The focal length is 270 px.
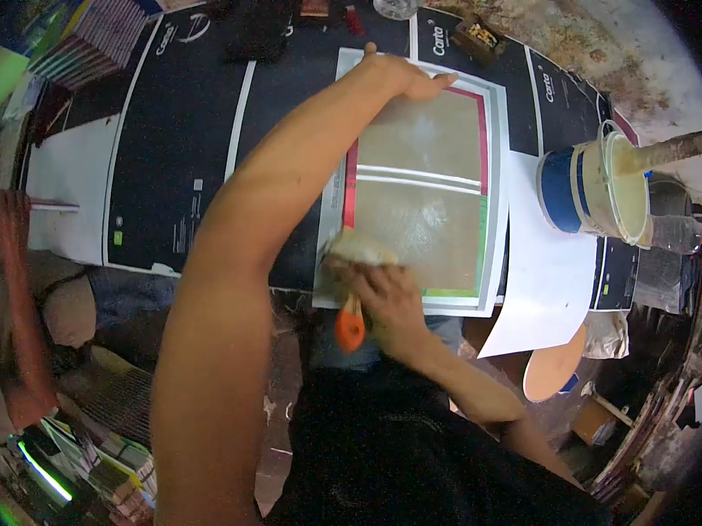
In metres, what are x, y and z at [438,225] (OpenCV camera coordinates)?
(0.136, -0.057, 0.397)

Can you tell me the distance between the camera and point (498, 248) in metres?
0.427

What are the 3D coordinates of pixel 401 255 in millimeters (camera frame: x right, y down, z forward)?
(75, -11, 397)

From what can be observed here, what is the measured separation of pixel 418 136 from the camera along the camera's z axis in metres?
0.377

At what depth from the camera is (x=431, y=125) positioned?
377mm

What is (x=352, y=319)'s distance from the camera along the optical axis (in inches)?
9.78

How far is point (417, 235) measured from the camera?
0.396 meters

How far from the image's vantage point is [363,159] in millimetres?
379

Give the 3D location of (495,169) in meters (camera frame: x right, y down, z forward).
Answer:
(0.259, -0.164, 0.407)

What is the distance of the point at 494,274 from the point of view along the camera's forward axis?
433 millimetres

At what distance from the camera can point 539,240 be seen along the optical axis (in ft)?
1.424

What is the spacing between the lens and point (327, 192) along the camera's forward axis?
395 millimetres
